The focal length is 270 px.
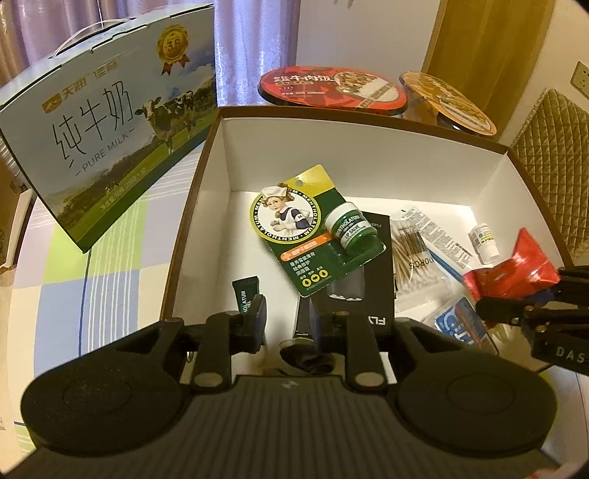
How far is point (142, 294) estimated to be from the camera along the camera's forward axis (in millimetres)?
247

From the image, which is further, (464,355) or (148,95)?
(148,95)

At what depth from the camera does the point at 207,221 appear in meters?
0.217

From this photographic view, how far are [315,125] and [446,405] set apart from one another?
0.829 ft

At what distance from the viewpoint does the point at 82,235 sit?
9.88 inches

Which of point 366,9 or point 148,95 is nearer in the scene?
point 148,95

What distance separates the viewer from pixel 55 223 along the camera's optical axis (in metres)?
0.280

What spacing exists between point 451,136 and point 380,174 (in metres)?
0.097

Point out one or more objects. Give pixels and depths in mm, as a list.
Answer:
- green Menthol lip-salve card (295, 228): 246 mm

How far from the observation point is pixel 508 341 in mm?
203

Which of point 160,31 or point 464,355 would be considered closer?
point 464,355

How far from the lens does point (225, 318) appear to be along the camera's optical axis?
9.5 cm

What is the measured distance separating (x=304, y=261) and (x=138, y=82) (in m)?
0.250

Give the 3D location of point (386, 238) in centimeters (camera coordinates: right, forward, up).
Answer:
(9.2, 25.0, -0.4)

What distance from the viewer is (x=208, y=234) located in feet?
0.712

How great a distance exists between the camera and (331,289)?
0.709 feet

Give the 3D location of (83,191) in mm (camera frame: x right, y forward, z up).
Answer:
(-218, 228, 46)

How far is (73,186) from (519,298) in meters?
0.405
